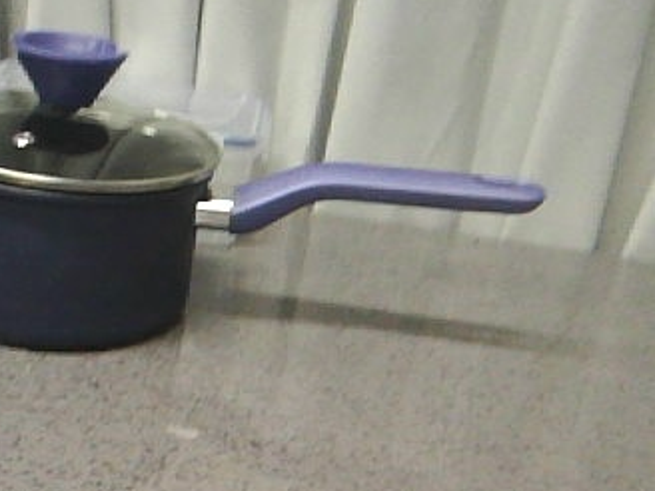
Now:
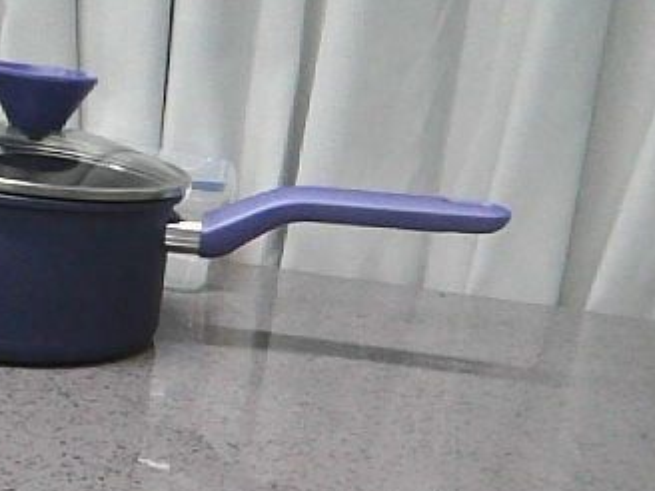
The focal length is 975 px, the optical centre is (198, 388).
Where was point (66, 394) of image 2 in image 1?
[96, 385]
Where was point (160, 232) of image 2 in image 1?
[190, 215]
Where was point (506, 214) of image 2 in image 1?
[539, 194]
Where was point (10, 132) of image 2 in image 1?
[41, 108]
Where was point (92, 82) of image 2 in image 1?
[122, 58]
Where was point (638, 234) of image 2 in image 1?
out of view
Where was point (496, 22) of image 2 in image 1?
out of view
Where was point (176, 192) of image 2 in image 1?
[207, 174]
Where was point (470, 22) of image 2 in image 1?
out of view
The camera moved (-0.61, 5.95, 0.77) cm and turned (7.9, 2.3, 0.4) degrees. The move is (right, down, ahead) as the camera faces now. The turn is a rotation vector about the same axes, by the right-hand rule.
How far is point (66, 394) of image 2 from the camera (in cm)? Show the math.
In image 1: (96, 385)
Lens distortion: small
Without the rotation = (96, 385) rotated by (-7.9, -2.3, -0.4) degrees = (56, 521)
Disparity in y = 521 − 394 = 127 px
Pixels from centre = 521 − 388 = 133 px
Depth = (focal length × move down − pixels from centre × move ahead) / disparity = (975 × 5.95 − 133 × 0.77) / 127 = (5801.25 − 102.41) / 127 = 5698.84 / 127 = 44.9 cm
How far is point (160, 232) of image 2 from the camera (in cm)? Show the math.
In image 1: (190, 215)
Lens distortion: small
Without the rotation = (190, 215) rotated by (-7.9, -2.3, -0.4) degrees = (150, 351)
Disparity in y = 351 − 232 = 119 px
Pixels from centre = 351 − 388 = -37 px
Depth = (focal length × move down − pixels from centre × move ahead) / disparity = (975 × 5.95 − (-37) × 0.77) / 119 = (5801.25 − (-28.49)) / 119 = 5829.74 / 119 = 49.0 cm
